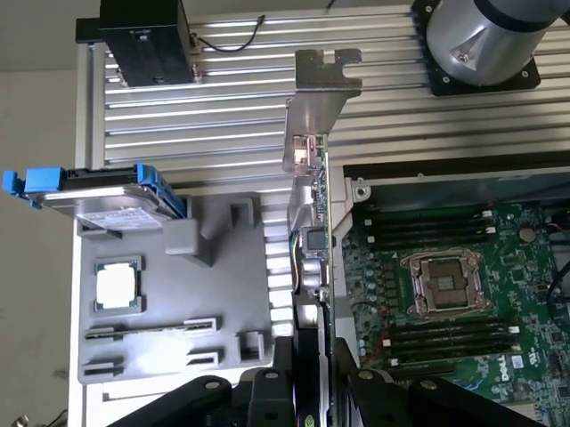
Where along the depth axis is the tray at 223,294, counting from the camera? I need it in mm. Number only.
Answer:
416
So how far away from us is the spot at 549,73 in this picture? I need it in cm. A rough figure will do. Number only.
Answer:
51
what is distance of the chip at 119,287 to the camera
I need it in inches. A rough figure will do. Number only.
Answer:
16
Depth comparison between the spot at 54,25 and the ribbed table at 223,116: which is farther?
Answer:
spot at 54,25
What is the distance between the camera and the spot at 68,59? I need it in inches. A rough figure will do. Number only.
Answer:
51
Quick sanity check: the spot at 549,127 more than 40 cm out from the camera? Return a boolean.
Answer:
true
